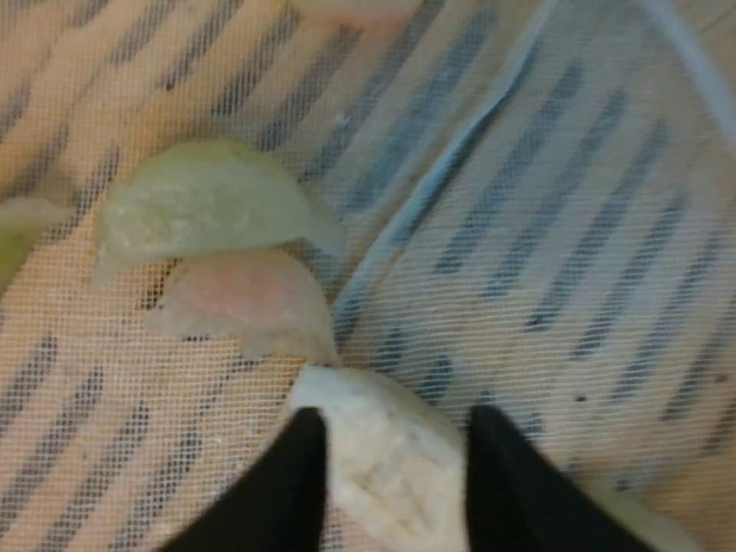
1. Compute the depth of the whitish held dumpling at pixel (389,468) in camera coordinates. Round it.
Depth: 16 cm.
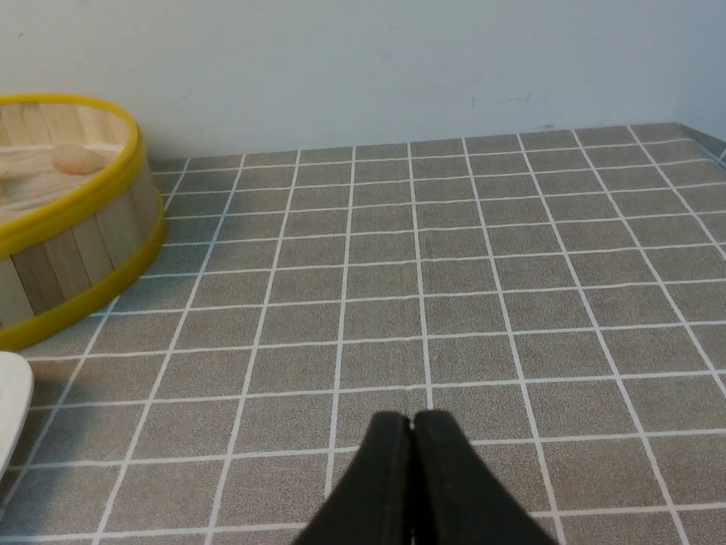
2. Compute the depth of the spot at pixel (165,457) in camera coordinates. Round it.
Depth: 32 cm.
